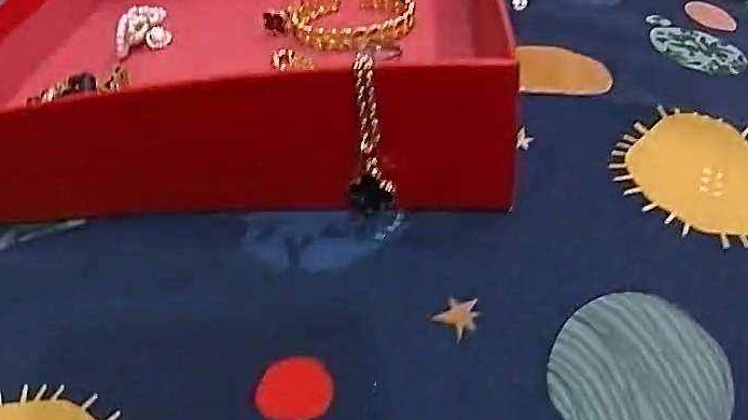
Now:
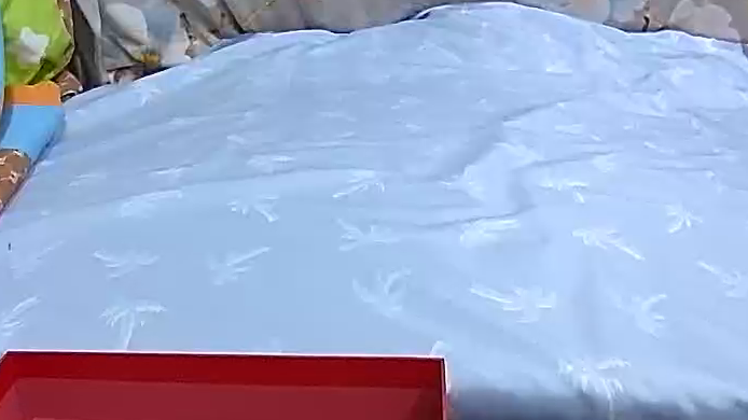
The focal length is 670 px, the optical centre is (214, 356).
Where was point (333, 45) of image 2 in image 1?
out of view
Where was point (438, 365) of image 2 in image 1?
out of view
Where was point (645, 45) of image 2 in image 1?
out of view
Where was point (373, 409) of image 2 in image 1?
out of view
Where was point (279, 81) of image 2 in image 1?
out of view
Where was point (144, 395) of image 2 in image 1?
out of view
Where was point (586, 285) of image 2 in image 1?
out of view
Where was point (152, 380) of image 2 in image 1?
out of view
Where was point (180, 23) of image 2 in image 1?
out of view
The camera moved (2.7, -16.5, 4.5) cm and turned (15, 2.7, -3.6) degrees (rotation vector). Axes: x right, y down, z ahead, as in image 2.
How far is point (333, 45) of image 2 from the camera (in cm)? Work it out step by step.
Same point in image 1: out of view, so can't triangulate
Depth ~ 90.2 cm
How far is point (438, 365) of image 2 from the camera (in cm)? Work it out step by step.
Same point in image 1: out of view, so can't triangulate
Depth ~ 30.1 cm
